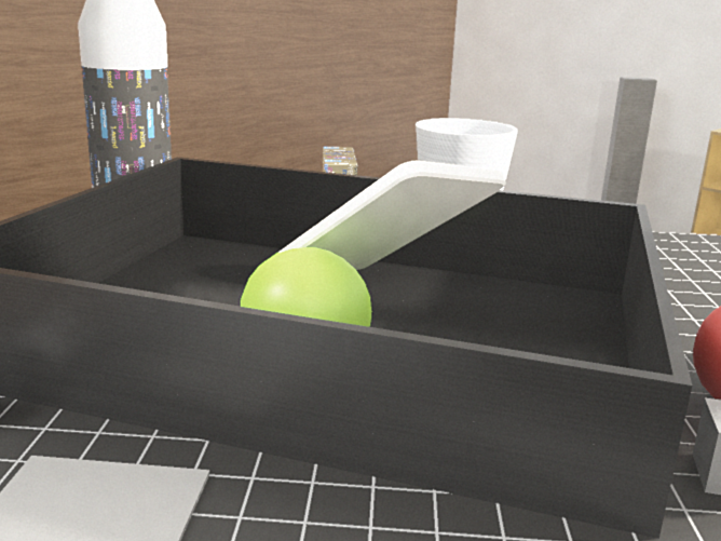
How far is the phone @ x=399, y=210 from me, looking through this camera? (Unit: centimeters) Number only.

40.9

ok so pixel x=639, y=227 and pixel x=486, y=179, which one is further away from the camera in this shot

pixel x=639, y=227

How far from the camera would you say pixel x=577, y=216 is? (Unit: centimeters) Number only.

58.2

